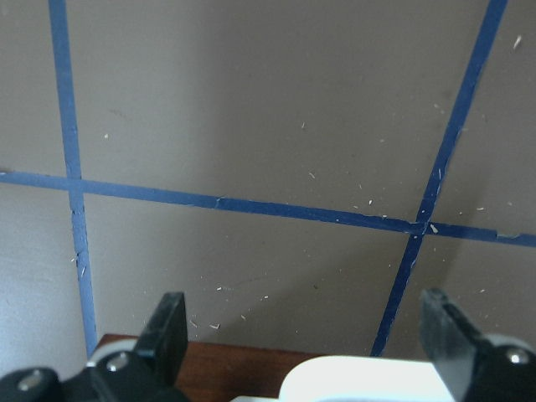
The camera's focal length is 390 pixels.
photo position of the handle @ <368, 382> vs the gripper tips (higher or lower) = lower
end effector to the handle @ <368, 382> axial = 2.0 centimeters
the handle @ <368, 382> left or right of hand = right
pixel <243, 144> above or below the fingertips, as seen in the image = above
